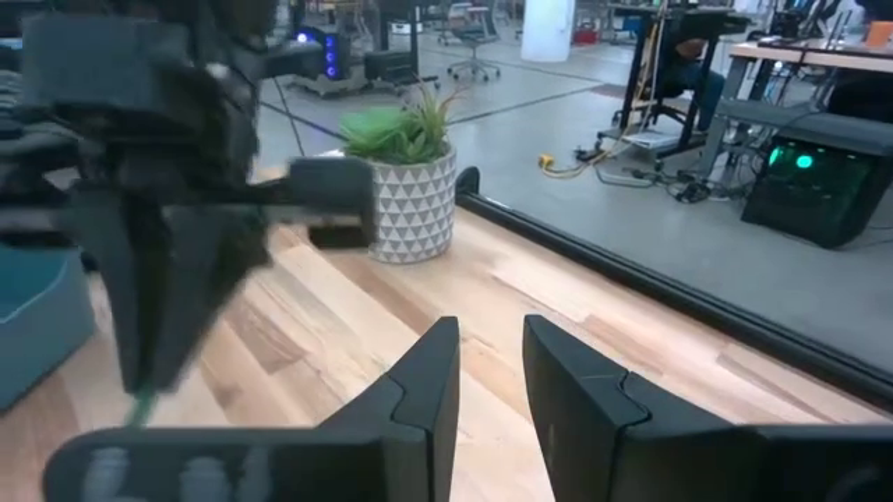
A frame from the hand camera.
### Does reaching the teal bin at pixel (48, 325) mean moving the hand left or right? Tell me briefly.
left

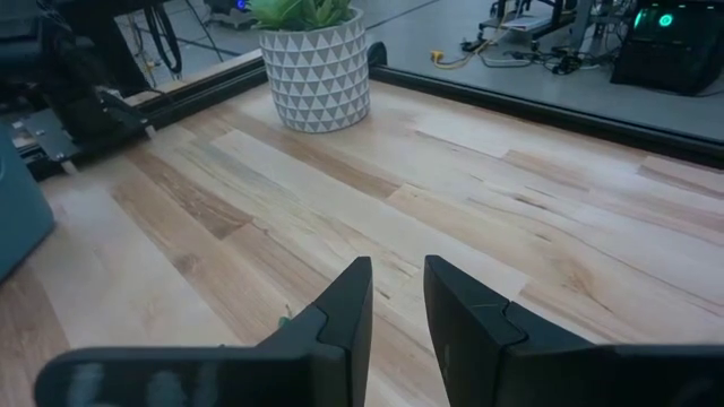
### Does reaching the teal bin at pixel (26, 214) mean moving the hand left or right? Tell me briefly.
left

